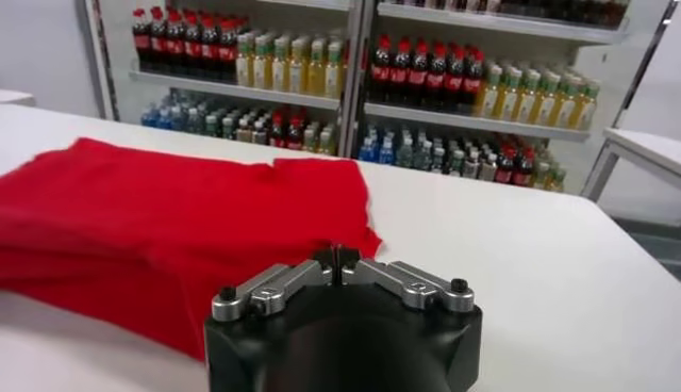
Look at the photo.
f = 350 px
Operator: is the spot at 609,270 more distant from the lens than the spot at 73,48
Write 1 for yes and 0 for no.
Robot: 0
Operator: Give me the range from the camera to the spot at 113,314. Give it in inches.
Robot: 11.7 in
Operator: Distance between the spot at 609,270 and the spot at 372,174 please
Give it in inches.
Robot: 14.1 in
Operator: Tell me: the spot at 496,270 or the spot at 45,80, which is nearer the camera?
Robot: The spot at 496,270
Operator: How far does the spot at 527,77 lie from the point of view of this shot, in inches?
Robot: 52.2 in
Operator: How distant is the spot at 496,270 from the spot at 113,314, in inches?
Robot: 15.4 in
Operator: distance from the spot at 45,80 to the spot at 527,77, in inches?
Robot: 104.6 in
